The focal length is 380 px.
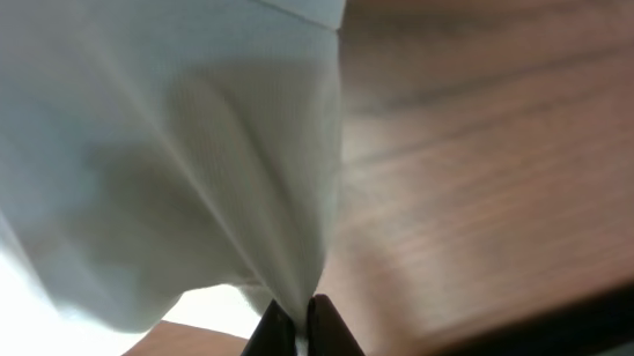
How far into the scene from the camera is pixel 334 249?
0.111 metres

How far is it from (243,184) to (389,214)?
0.042m

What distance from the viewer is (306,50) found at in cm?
8.0

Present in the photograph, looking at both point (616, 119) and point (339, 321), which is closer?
point (339, 321)

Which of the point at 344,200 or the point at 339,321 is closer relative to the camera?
the point at 339,321

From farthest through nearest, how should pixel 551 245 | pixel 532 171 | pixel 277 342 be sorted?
pixel 551 245 → pixel 532 171 → pixel 277 342

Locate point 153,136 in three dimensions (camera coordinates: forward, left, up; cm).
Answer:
(8.5, 3.8, 0.9)

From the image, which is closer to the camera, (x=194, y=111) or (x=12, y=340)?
(x=194, y=111)

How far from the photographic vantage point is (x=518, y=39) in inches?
3.36

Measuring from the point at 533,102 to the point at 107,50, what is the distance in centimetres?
9.9

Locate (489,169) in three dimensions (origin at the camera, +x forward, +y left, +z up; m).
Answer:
(0.106, -0.048, 0.002)

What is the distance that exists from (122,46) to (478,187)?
0.097 metres

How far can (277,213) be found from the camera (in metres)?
0.099

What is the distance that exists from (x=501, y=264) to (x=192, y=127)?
0.373 ft

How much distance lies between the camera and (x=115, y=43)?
0.237 feet

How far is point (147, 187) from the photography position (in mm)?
92

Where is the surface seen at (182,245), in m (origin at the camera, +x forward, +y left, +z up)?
(0.102, 0.037, -0.019)

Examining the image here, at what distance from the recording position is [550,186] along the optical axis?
11.6 cm

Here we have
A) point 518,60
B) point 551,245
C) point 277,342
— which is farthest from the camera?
point 551,245

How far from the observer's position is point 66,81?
75mm

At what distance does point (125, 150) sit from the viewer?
8.6 centimetres

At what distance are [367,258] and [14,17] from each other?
0.103 metres

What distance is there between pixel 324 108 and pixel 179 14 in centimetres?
3.6
